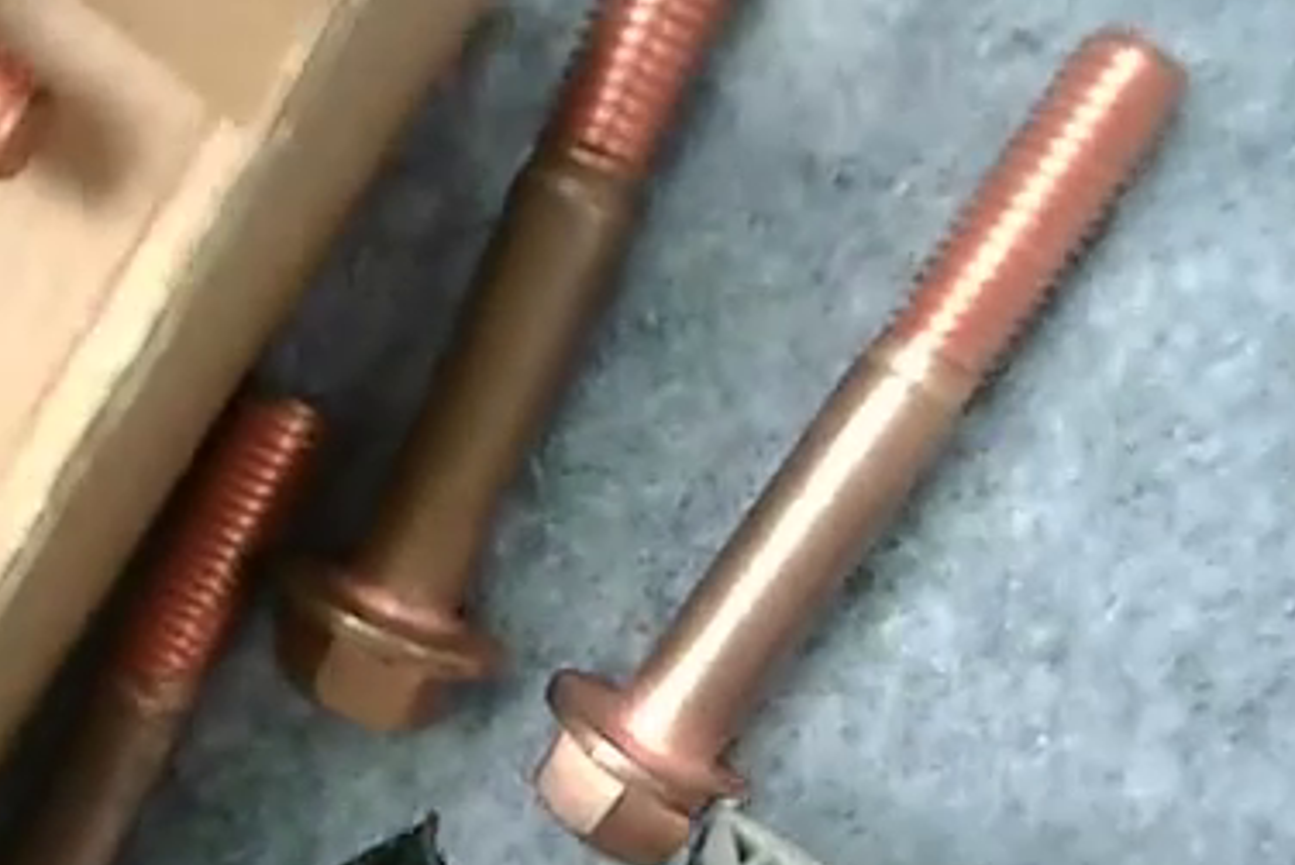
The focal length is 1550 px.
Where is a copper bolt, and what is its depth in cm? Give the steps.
Position in the image: (869, 435)
Endpoints: (566, 826), (1184, 81)
Size in the image = sqrt((1184 - 566)**2 + (826 - 81)**2) = 968 px
Physical size ~ 7.6 cm
Depth = focal length * physical size / size in the image = 1550 * 7.6 / 968 = 12.2 cm
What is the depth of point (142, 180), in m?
0.127
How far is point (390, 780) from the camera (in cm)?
14.6
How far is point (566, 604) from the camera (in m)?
0.139
